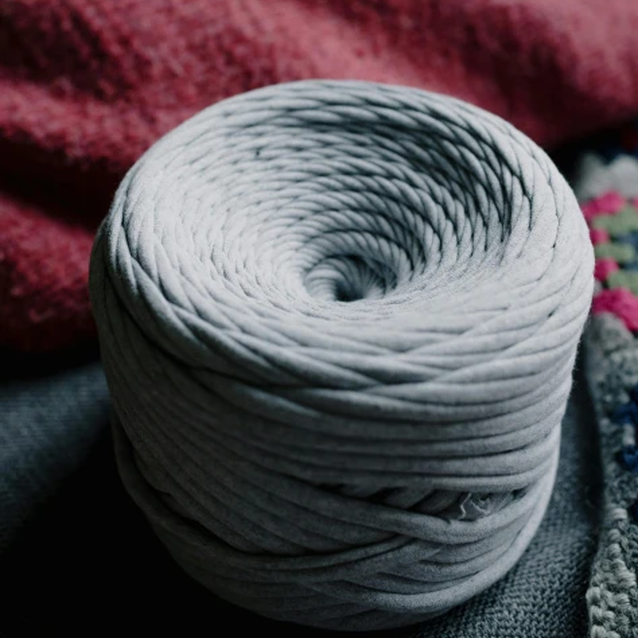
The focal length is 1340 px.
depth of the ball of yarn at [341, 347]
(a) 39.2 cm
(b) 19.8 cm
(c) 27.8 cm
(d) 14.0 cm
a
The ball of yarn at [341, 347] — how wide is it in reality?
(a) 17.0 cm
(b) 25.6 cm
a
